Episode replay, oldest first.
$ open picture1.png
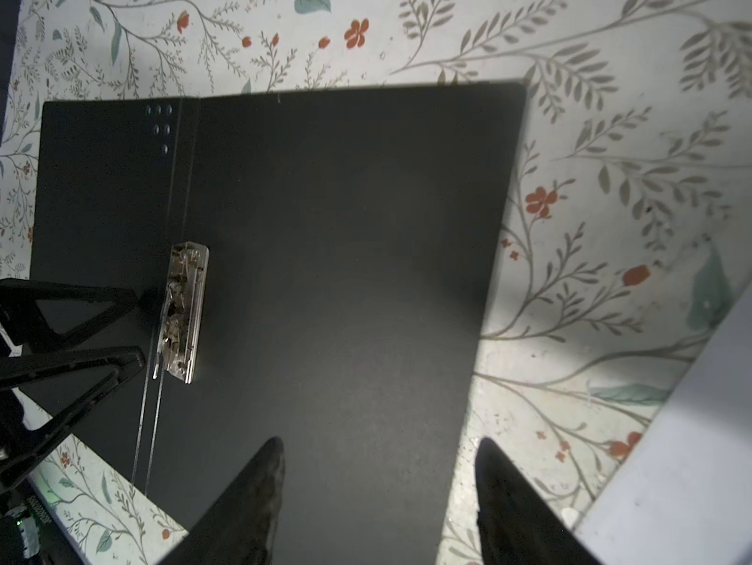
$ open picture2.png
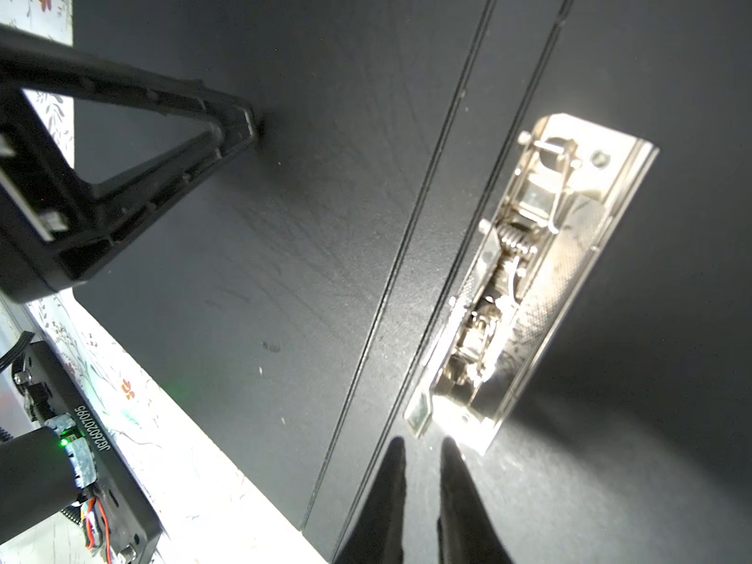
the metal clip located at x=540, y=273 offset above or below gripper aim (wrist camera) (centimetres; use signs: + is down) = -4.7
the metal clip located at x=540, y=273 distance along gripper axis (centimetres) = 1.9
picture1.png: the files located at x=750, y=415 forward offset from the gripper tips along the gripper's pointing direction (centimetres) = 1.9
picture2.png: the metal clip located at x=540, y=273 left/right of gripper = right
